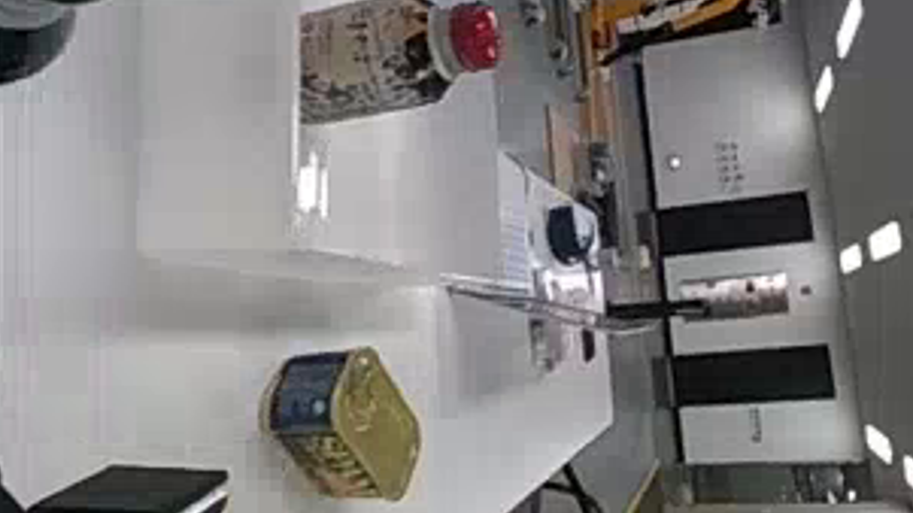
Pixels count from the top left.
What's the grasp width for the red cap in millimeters? 27 mm
